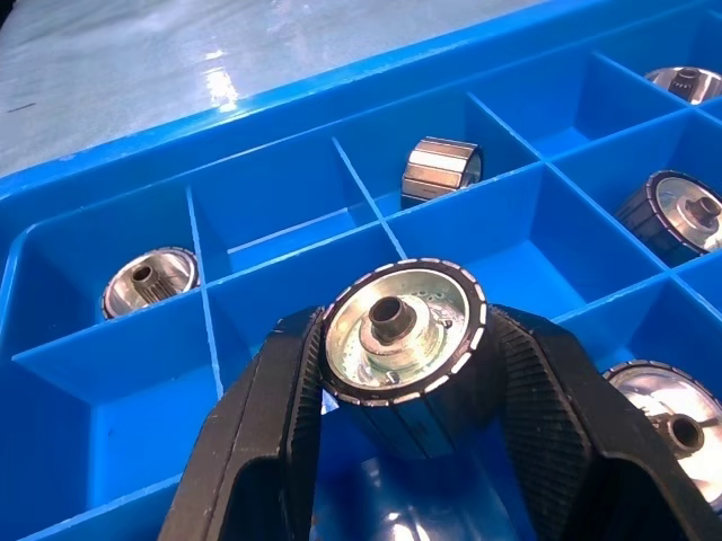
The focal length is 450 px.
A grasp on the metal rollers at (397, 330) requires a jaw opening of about 3 cm.
